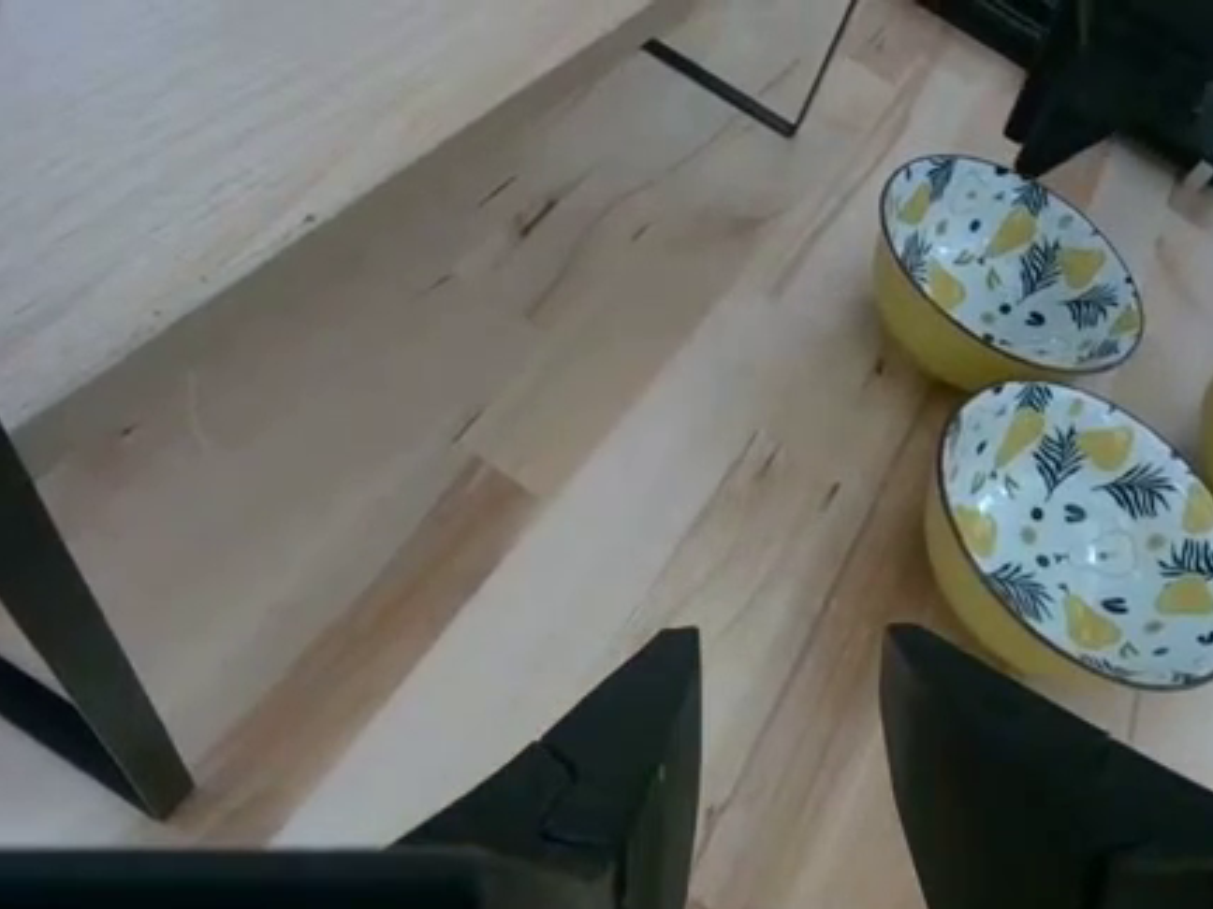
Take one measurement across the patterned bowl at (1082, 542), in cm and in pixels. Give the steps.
Physical size: about 10.0 cm
Opposite edges: (1073, 667), (1108, 403)
Apparent size = sqrt((1108 - 1073)^2 + (667 - 403)^2) = 266 px
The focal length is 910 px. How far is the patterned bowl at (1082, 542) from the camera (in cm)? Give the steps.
Distance = focal length * physical size / apparent size = 910 * 10.0 / 266 = 34.2 cm
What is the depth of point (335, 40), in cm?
17.4
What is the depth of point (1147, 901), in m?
0.054
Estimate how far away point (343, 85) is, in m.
0.168
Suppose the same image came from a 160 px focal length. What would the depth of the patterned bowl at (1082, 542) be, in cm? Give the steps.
Distance = focal length * physical size / apparent size = 160 * 10.0 / 266 = 6.0 cm
